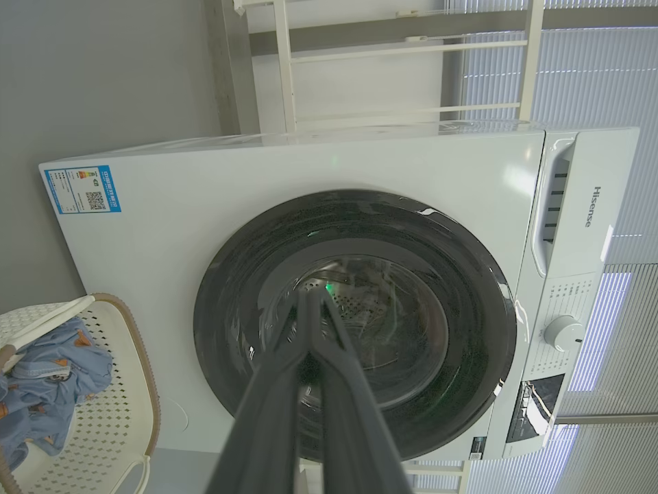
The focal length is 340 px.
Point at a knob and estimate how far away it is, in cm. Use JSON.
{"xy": [564, 335], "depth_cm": 48.3}
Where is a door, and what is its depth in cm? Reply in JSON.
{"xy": [463, 289], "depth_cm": 44.4}
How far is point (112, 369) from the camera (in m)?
0.495
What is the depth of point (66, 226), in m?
0.477
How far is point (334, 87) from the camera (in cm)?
104.7
